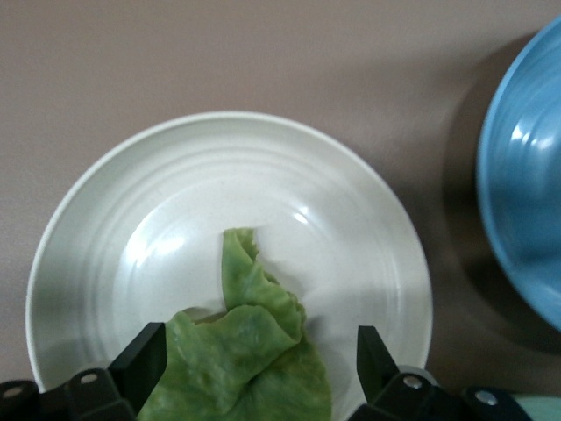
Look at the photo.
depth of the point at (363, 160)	19 centimetres
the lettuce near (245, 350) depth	17 centimetres
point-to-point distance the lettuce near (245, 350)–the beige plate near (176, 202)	8 centimetres
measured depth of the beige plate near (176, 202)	18 centimetres
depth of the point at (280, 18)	19 centimetres
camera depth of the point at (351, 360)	18 centimetres
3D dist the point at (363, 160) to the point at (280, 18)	9 centimetres
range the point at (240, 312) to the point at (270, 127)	9 centimetres
